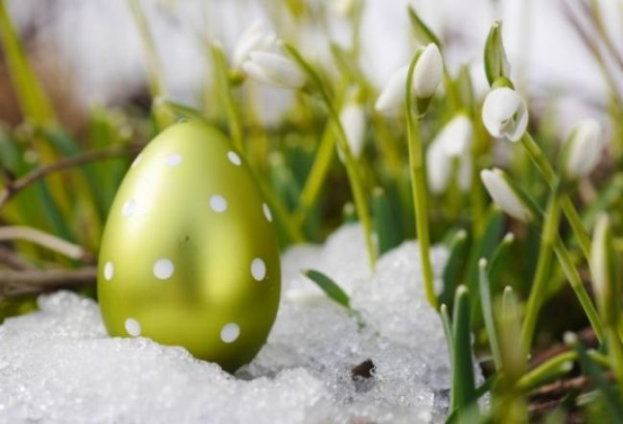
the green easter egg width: 4 centimeters
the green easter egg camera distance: 29 centimeters
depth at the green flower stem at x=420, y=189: 29 centimeters
